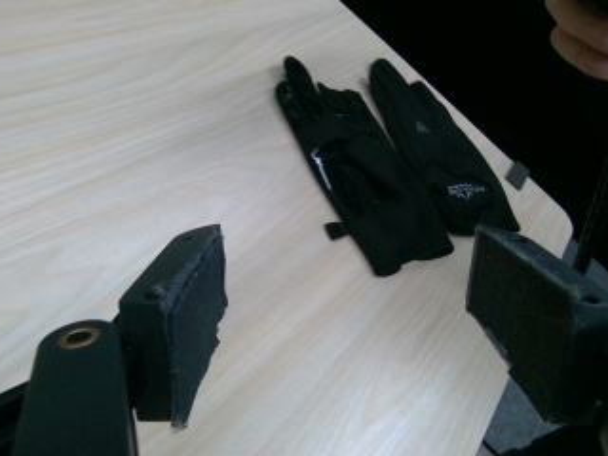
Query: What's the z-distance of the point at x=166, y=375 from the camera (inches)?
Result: Approx. 2.6 inches
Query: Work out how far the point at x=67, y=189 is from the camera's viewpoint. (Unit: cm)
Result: Approx. 24.7 centimeters
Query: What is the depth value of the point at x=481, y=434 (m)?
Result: Approx. 0.267 meters
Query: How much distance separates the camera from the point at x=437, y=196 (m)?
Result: Approx. 0.356 meters
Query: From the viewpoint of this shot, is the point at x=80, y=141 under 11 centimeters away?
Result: No
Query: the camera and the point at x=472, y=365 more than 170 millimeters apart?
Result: Yes
